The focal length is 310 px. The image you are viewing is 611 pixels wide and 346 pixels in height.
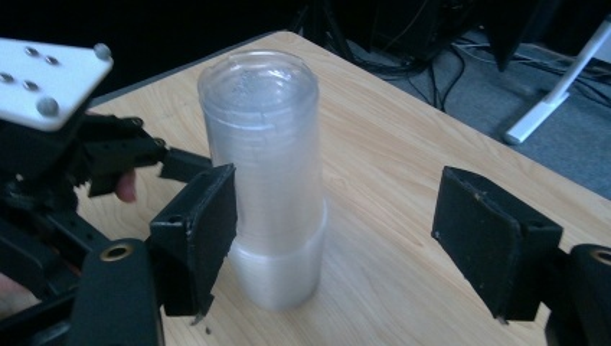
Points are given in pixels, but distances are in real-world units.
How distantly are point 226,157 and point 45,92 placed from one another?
0.270 ft

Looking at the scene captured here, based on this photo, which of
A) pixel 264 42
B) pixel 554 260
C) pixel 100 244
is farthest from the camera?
pixel 264 42

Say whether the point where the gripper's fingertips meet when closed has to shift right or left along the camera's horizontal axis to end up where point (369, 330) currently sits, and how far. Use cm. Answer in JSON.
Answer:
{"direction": "right", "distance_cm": 4.2}

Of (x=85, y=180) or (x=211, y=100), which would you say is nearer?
(x=211, y=100)

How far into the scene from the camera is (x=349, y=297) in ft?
0.84

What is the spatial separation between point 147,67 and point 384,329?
151.3cm

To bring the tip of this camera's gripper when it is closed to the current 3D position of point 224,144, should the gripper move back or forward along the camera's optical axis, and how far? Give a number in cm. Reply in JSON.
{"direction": "forward", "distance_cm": 2.0}

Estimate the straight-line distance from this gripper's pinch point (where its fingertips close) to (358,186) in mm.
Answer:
227

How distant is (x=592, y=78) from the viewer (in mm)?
1543

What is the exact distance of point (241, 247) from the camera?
0.18 metres

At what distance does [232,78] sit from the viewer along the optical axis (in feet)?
0.45

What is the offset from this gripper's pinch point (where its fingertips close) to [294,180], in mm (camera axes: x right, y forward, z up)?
(-14, 36, 5)

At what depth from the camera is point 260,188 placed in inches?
5.68

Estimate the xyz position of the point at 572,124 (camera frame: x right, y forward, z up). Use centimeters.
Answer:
(115.1, 132.9, 20.9)

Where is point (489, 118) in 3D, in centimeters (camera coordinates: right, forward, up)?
(81.2, 136.5, 24.0)

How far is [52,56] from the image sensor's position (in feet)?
0.47

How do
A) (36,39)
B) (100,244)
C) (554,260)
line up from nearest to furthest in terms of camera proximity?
(554,260) < (100,244) < (36,39)

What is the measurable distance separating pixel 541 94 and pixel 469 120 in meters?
0.46

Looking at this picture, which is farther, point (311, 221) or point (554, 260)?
point (311, 221)

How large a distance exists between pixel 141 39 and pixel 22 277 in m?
1.44

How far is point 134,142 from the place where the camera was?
0.20 meters

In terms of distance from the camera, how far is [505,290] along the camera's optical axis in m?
0.07

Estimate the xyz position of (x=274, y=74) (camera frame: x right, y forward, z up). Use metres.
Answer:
(-0.013, 0.140, 0.045)

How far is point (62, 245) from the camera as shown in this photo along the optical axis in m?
0.15

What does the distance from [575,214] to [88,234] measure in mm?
414

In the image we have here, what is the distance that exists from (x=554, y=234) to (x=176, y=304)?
3.29 inches

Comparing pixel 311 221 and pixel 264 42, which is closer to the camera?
pixel 311 221
